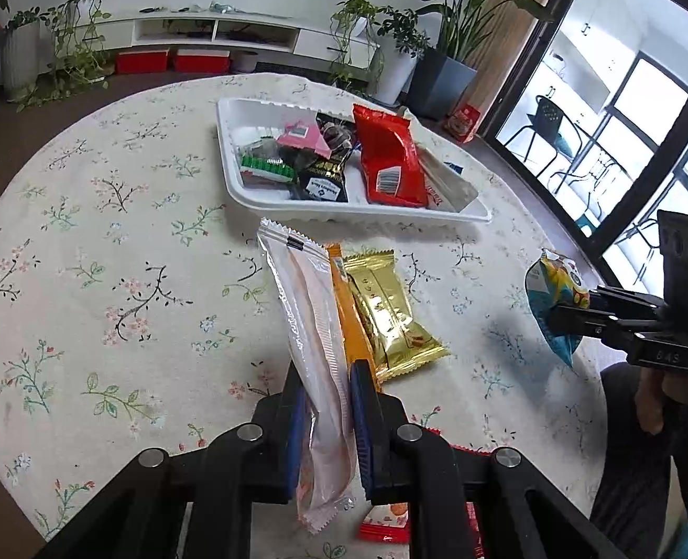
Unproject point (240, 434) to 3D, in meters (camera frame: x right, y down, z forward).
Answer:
(-0.027, 0.041, 0.075)

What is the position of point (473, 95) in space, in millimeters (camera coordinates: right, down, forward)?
(1033, -1448, 2108)

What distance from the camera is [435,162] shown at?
1.048 ft

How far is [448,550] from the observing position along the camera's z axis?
0.04 m

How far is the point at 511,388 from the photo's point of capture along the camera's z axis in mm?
221

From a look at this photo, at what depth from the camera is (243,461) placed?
0.219 feet

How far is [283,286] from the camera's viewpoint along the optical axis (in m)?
0.11

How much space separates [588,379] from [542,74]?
9.942 feet

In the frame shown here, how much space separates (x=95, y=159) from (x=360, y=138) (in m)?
0.27

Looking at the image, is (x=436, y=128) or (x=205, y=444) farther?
(x=436, y=128)

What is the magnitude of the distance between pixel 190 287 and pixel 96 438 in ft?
0.35

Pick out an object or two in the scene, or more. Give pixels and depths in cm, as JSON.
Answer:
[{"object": "red bag", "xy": [389, 157], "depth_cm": 31.3}, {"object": "white TV cabinet", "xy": [234, 31], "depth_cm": 150.9}, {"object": "gold packet", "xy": [391, 314], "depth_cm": 20.1}, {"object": "floral cloth", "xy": [103, 267], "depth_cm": 16.6}, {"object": "long pale pink snack packet", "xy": [310, 330], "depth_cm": 10.8}, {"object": "white tray", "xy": [255, 199], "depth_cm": 20.2}]

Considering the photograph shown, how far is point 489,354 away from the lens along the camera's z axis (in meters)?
0.24

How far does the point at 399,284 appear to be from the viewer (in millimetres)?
218

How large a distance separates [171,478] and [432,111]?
8.397 feet

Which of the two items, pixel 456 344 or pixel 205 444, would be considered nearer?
pixel 205 444

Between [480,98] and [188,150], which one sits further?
[480,98]

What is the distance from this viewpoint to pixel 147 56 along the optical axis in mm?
1318
